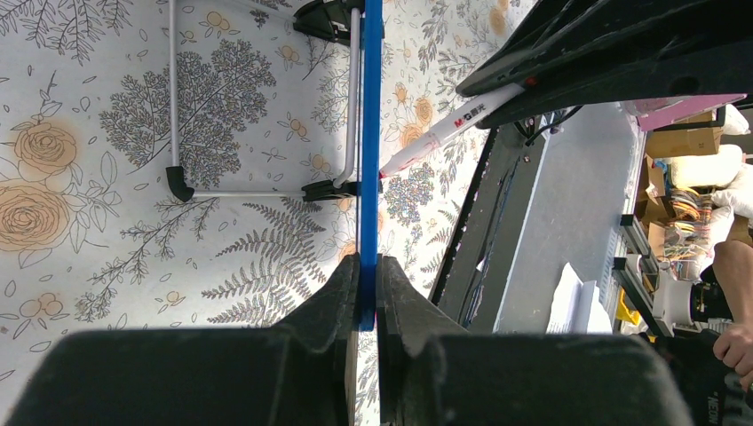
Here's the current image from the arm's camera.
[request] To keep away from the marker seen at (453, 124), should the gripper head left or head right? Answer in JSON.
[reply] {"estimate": "left"}
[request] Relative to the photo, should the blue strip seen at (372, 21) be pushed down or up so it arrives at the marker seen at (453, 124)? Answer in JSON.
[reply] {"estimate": "down"}
